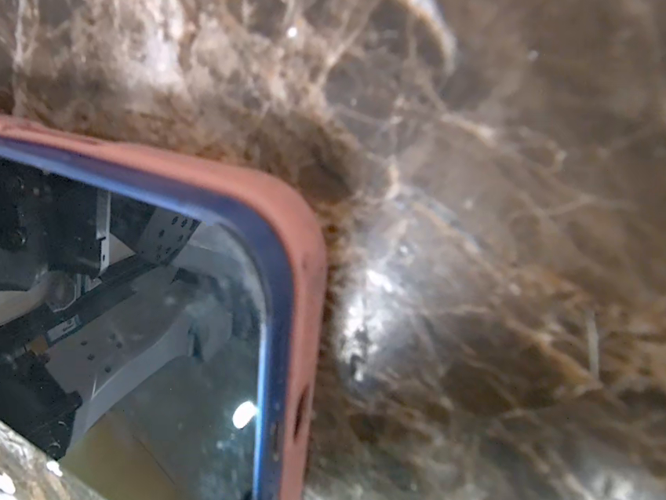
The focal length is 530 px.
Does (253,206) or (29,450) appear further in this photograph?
(29,450)

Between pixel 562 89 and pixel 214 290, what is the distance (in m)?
0.06

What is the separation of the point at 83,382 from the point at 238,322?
1.89 inches

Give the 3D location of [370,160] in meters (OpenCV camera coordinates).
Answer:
(0.005, -0.012, 0.079)

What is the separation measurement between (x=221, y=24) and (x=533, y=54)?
0.04 metres

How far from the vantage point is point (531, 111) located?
0.07m

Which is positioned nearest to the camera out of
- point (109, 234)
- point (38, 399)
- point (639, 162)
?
point (639, 162)

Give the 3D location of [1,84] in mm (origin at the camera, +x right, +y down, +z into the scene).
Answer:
(-72, -33, 104)

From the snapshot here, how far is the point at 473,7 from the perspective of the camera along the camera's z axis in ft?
0.22

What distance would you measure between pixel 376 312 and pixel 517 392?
23 mm

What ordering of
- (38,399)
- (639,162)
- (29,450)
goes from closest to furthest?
(639,162) → (38,399) → (29,450)

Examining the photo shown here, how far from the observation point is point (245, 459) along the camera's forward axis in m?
0.09

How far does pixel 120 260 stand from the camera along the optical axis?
9.1 centimetres

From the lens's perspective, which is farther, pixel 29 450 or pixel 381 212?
pixel 29 450

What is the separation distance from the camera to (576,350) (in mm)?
77

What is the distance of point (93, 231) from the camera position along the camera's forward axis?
0.301ft

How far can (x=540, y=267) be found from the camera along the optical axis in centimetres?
7.5

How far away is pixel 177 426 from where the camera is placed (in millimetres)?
98

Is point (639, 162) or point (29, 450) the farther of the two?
point (29, 450)

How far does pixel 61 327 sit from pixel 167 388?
0.03m

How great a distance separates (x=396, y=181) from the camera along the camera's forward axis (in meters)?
0.08

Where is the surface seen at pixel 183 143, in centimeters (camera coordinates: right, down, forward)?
(-2.7, -1.8, 9.0)

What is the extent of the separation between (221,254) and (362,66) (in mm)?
33
